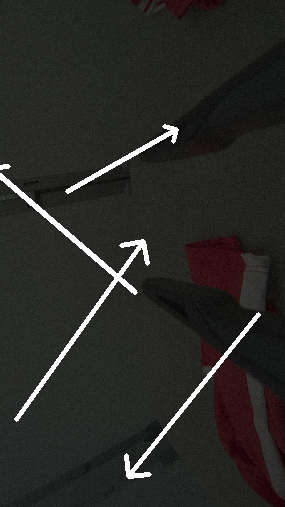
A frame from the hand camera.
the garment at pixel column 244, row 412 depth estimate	12 in
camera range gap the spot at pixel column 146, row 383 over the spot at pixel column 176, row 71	32 in
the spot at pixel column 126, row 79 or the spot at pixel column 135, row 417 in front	The spot at pixel column 126, row 79
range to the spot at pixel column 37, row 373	34 in
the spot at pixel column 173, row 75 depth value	12 in
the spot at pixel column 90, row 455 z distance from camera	44 in
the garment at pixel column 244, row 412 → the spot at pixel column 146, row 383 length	35 in
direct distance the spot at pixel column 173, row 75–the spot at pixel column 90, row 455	50 in
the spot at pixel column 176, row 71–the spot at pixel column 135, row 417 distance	47 in
